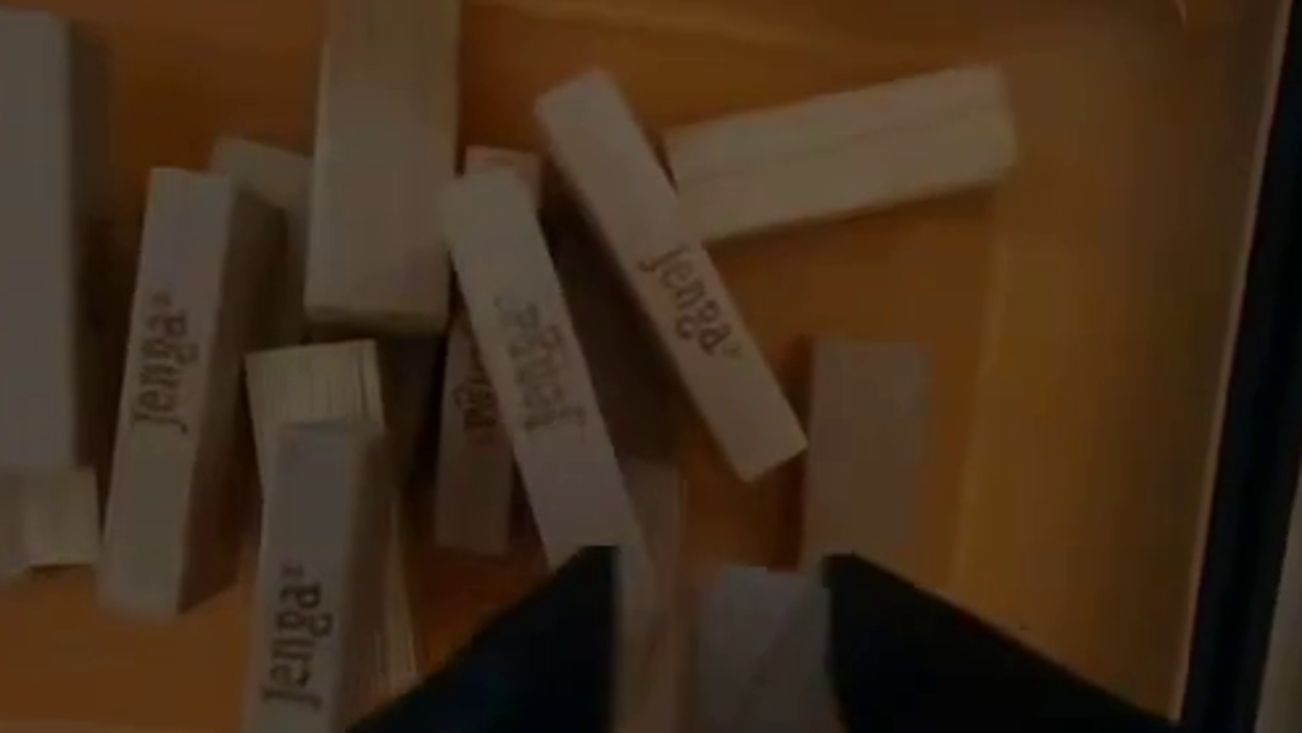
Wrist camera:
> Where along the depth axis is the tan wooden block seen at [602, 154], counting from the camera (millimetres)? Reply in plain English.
The tan wooden block seen at [602, 154] appears at a camera distance of 149 millimetres.
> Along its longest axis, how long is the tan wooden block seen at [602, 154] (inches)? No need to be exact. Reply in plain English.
Judging from the image, the tan wooden block seen at [602, 154] is about 3 inches long.
